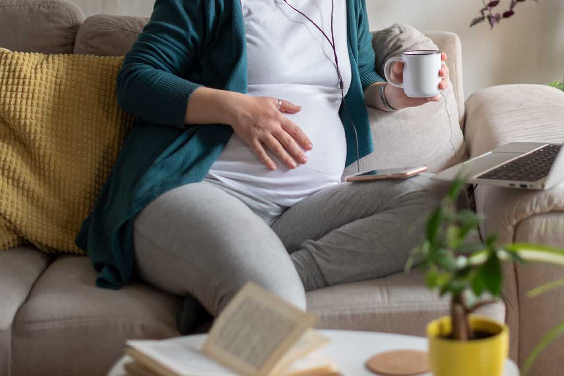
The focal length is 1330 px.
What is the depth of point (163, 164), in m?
2.270
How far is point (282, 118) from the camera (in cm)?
231.0
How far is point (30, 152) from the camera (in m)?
2.425
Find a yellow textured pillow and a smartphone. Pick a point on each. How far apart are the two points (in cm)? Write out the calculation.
Yellow textured pillow: at (22, 148), depth ≈ 243.0 cm
Smartphone: at (386, 174), depth ≈ 235.2 cm
Gap in the image plane ≈ 66.5 cm
Depth gap = 243.0 - 235.2 = 7.8 cm
Total distance = √(gap in the image plane² + depth gap²) = √(66.5² + 7.8²) = 67.0 cm
